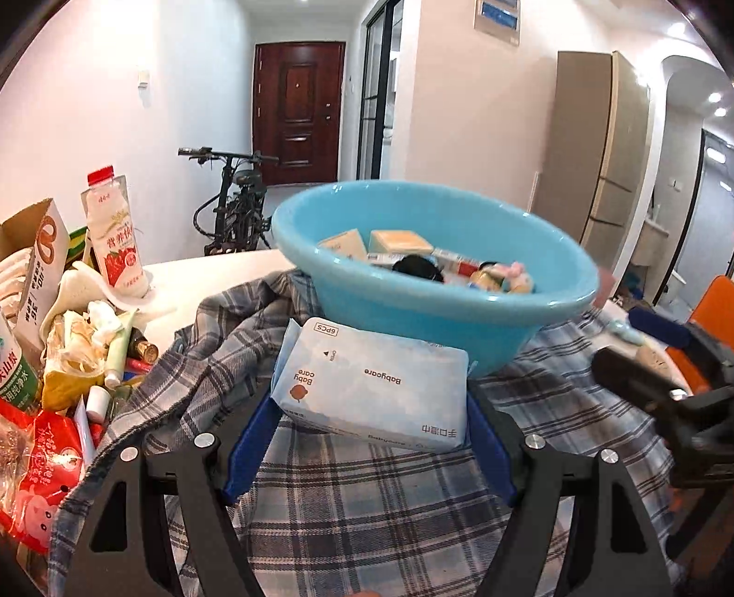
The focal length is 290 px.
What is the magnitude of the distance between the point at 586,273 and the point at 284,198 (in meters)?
3.454

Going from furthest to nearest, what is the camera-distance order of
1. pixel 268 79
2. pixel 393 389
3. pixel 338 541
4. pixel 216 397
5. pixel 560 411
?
pixel 268 79
pixel 560 411
pixel 216 397
pixel 338 541
pixel 393 389

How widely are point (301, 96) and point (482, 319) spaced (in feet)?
13.178

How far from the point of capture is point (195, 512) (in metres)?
0.042

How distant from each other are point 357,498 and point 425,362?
114mm

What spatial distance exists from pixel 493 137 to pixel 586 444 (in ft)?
5.425

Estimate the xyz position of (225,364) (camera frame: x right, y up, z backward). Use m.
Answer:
(-0.102, -0.047, -0.183)

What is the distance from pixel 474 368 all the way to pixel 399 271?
0.104m

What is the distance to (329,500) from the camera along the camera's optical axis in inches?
5.87

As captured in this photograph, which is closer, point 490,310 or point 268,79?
point 490,310

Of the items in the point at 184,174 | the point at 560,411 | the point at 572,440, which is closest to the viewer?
the point at 572,440

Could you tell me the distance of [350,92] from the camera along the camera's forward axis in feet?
9.092

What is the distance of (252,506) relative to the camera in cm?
13.2

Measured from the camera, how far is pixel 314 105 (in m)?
3.109

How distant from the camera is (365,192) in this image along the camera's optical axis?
0.347 m

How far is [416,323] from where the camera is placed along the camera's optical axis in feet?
0.559

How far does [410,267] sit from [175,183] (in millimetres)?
1548

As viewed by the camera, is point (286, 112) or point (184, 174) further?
point (286, 112)

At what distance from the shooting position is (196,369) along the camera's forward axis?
6.77 inches

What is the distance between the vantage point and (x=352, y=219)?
34.0cm

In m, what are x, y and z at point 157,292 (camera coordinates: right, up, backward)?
(-0.291, 0.011, -0.320)

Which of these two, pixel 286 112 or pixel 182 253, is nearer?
pixel 182 253

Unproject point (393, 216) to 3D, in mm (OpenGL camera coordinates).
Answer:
(35, 109, -368)
